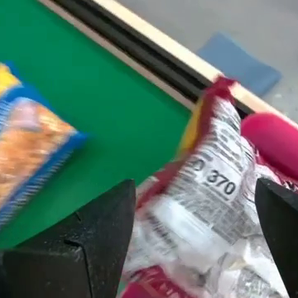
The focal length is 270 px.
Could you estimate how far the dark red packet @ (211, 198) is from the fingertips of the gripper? Close to 7 mm.
